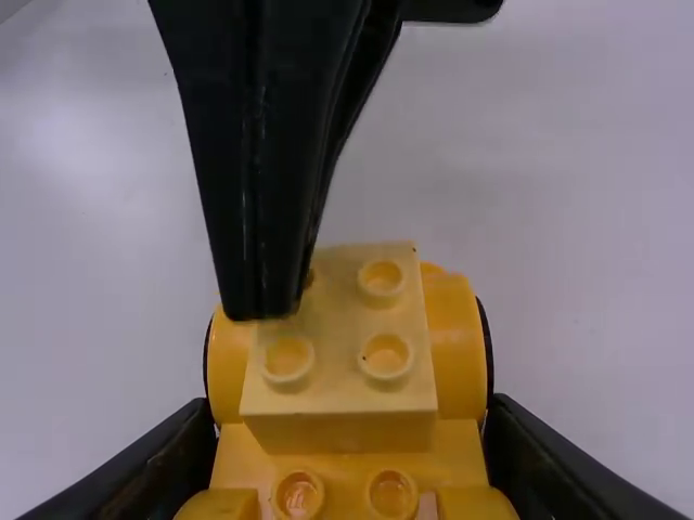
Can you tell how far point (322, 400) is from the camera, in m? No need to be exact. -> Its depth is about 0.07 m.
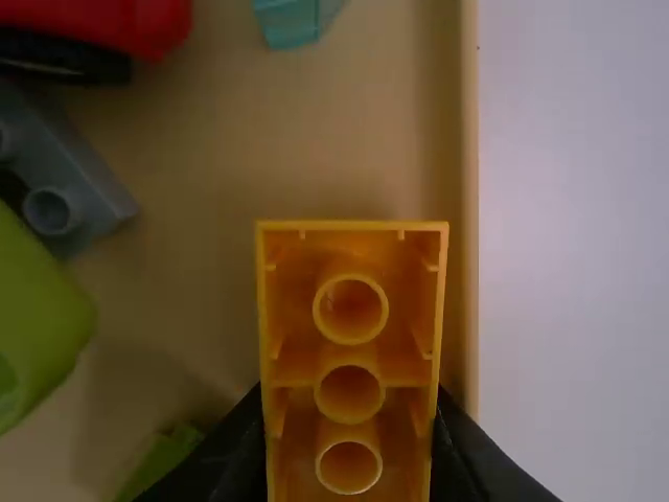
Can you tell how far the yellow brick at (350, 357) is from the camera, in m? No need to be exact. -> Its depth is about 0.07 m.
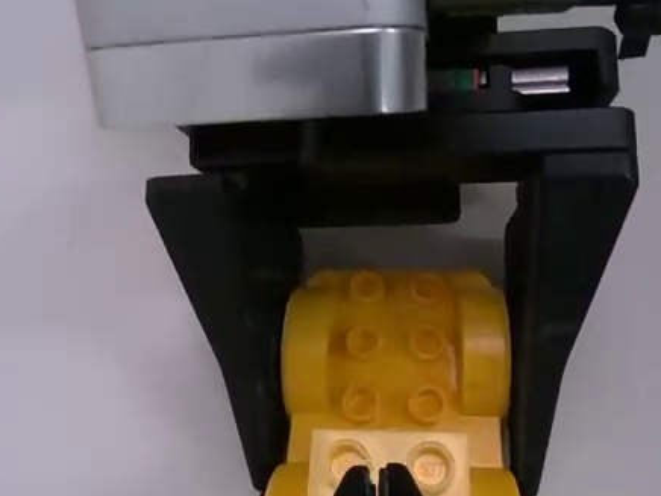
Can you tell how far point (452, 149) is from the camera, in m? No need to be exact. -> Its depth is about 0.12 m.
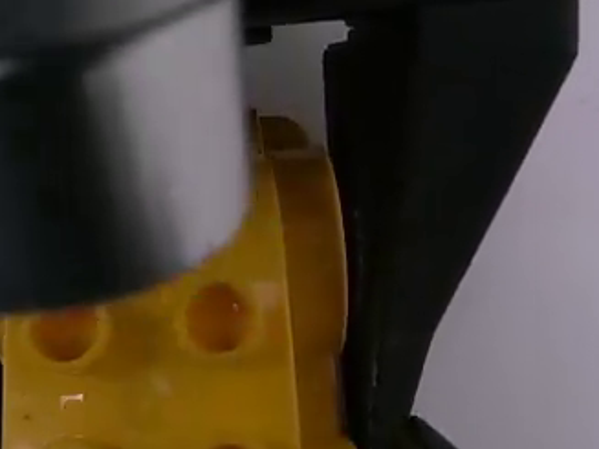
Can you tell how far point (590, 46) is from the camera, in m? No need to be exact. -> Its depth is about 0.16 m.
